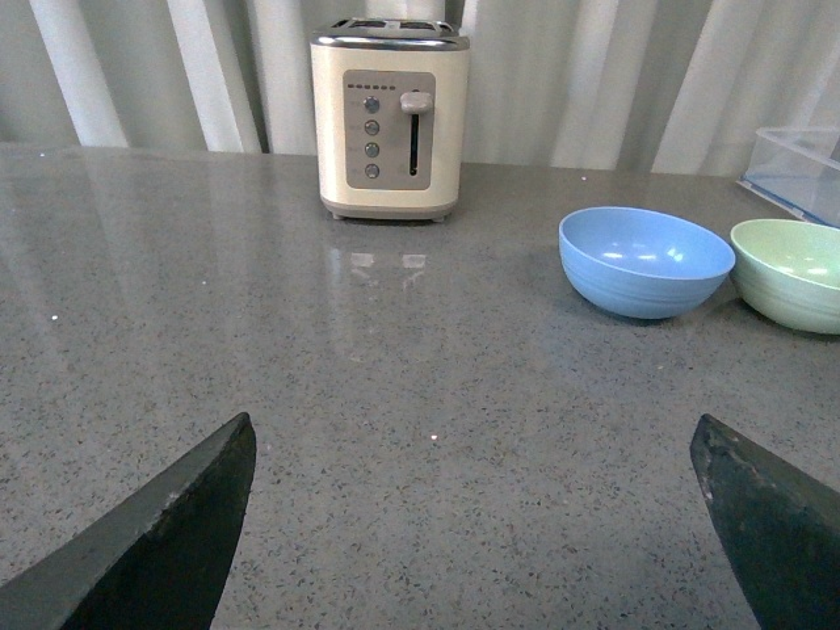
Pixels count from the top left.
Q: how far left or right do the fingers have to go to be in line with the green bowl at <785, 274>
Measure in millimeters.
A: 260 mm to the right.
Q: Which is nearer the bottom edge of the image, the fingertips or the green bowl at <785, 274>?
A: The fingertips.
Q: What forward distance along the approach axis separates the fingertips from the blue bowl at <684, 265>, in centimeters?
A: 33.3 cm.
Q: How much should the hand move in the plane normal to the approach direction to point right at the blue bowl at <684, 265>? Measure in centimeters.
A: 21.8 cm to the right, 11.1 cm down.
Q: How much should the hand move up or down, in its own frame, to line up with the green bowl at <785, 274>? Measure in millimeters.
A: 90 mm down.
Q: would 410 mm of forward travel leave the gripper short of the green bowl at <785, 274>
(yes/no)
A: No.
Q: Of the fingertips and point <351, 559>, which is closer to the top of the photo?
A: The fingertips.
